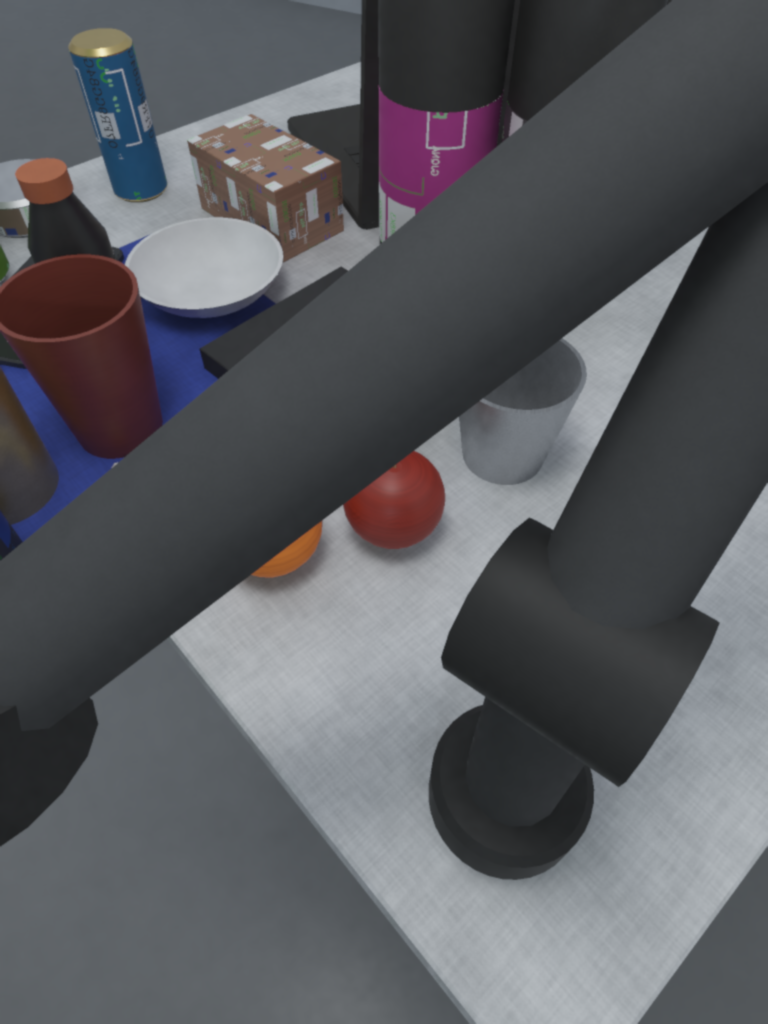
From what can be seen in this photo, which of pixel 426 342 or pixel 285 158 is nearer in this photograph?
pixel 426 342

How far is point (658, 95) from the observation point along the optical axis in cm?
14.3

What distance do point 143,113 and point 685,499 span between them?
2.144 ft

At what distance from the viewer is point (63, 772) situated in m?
0.215

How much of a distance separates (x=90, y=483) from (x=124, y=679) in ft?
3.241

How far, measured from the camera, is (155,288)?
23.38 inches

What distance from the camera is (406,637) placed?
0.412 m

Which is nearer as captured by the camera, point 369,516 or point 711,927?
point 369,516

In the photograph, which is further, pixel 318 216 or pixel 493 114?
pixel 318 216

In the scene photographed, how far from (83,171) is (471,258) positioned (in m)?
0.732

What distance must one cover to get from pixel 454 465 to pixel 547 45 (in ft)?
0.859

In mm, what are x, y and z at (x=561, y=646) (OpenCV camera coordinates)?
(49, 37, 198)

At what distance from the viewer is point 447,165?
504 millimetres

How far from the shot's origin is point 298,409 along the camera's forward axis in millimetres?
160

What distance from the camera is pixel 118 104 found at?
0.623 m

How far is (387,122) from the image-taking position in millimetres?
501

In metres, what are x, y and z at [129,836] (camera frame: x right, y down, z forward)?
(-0.425, 0.542, 1.190)

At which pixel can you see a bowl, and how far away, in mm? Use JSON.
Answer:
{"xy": [205, 266], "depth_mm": 623}
